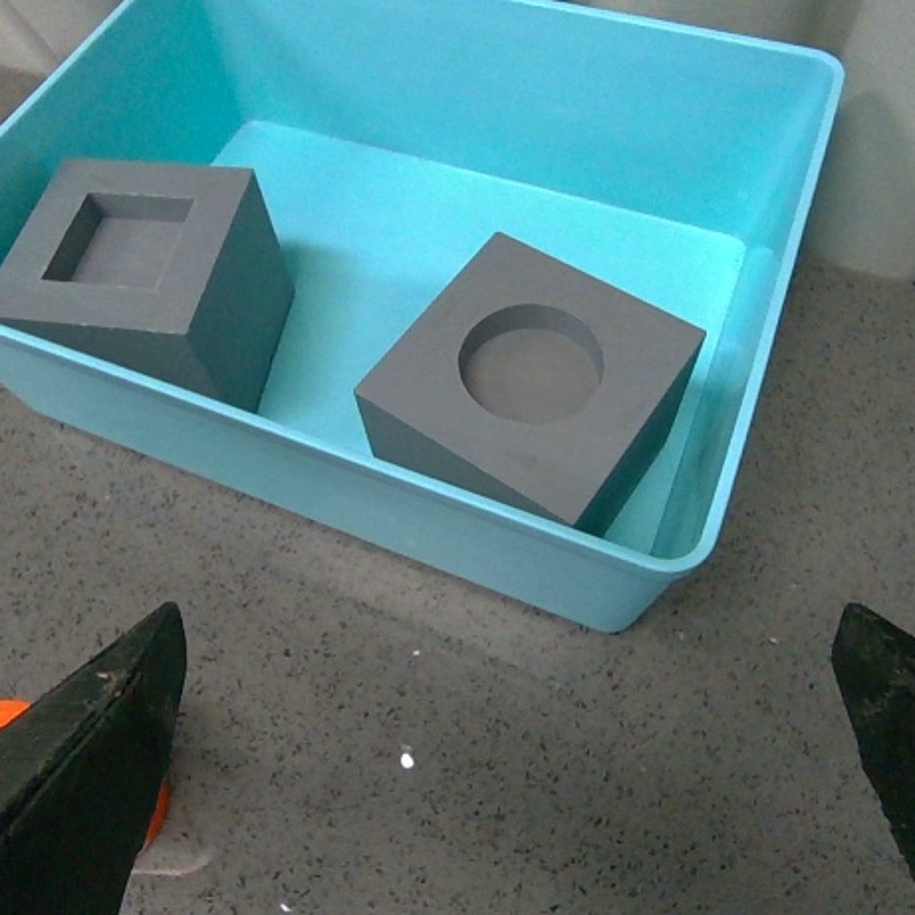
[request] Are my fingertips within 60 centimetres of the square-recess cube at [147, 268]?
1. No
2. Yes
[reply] 2
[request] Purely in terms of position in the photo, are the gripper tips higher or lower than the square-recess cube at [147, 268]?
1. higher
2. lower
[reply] 2
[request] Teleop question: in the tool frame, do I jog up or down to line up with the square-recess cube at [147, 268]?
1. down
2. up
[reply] 1
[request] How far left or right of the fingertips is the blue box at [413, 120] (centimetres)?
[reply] 1.8 centimetres to the left
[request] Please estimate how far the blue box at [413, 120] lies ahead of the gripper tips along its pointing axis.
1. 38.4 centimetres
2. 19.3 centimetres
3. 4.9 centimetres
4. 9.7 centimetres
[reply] 1
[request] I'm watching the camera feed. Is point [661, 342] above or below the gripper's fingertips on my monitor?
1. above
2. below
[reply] 1
